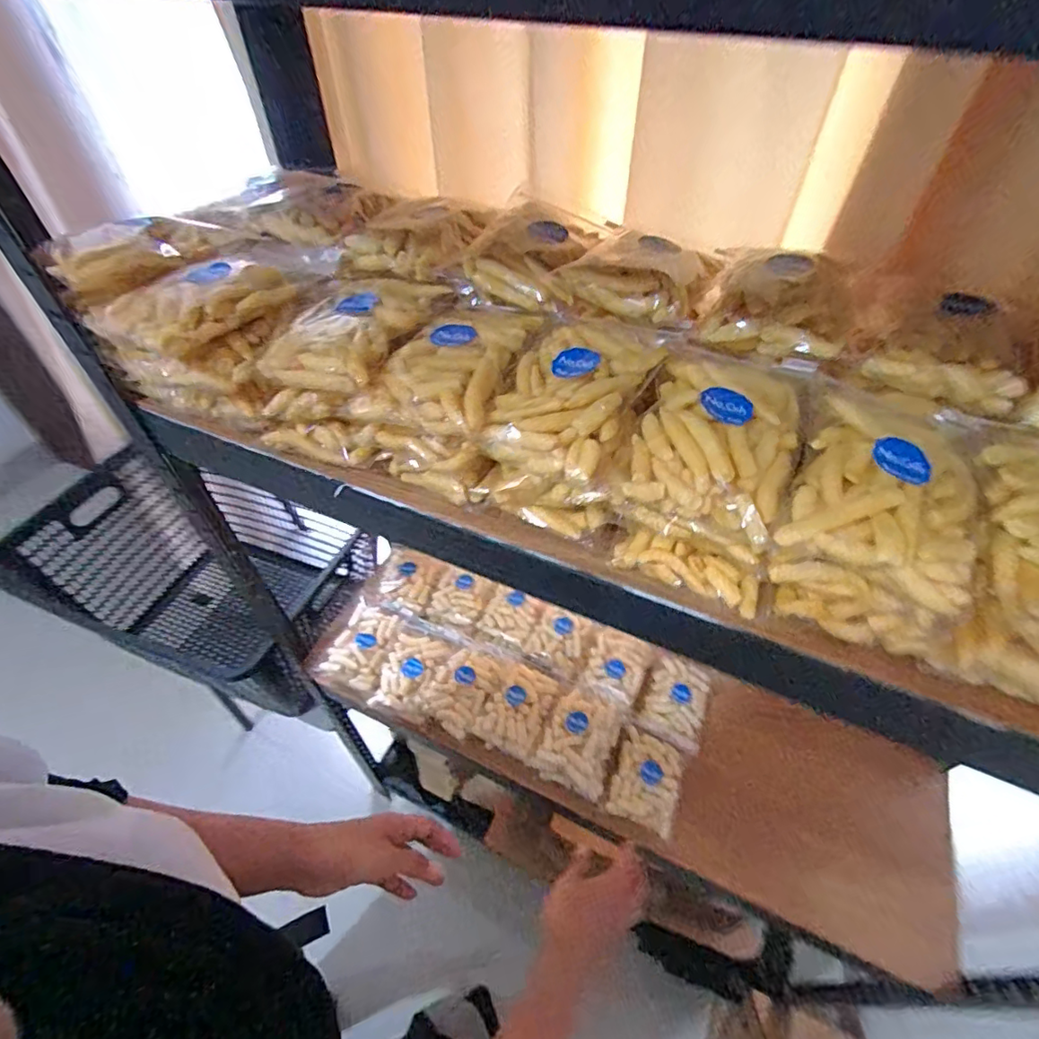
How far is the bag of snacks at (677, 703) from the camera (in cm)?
79.0
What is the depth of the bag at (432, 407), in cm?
36.8
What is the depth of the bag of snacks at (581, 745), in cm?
73.4
